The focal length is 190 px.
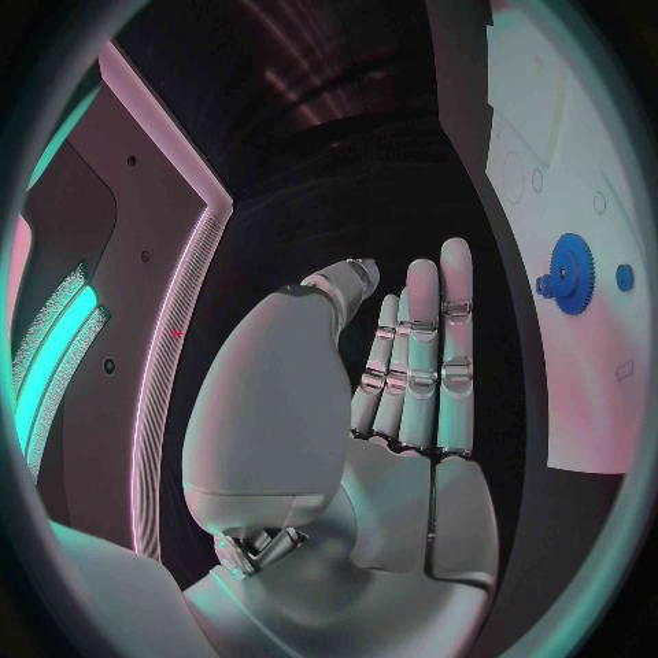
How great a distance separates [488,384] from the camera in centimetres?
48.3

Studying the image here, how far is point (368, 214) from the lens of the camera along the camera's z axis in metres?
0.84

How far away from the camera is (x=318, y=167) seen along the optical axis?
3.649 ft

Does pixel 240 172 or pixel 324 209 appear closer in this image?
pixel 324 209

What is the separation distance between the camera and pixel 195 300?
1.26 metres

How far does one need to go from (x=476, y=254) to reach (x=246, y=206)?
1.64 m

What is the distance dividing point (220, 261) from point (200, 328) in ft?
1.47

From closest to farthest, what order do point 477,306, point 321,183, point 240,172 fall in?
1. point 477,306
2. point 321,183
3. point 240,172

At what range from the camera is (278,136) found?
44.10 inches

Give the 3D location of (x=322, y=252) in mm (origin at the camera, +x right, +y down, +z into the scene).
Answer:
(-43, -301, 881)

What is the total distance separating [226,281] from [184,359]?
59.2 cm

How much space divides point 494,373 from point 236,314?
1251 millimetres

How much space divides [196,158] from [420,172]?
6.174 ft

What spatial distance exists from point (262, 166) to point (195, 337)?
4.121ft

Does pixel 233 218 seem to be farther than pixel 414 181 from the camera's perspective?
Yes

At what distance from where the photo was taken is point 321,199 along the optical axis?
1001mm

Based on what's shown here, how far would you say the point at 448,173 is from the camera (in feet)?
2.42

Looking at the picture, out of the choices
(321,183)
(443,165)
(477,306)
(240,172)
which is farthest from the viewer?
(240,172)

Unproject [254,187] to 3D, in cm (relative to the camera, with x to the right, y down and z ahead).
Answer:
(-70.0, -103.3, 141.4)

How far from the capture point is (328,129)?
104.1 centimetres

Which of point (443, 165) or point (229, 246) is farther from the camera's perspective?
point (229, 246)

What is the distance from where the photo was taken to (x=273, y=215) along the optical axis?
3.759ft

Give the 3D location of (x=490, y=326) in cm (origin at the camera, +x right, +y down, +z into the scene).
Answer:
(57.0, -0.8, 52.8)
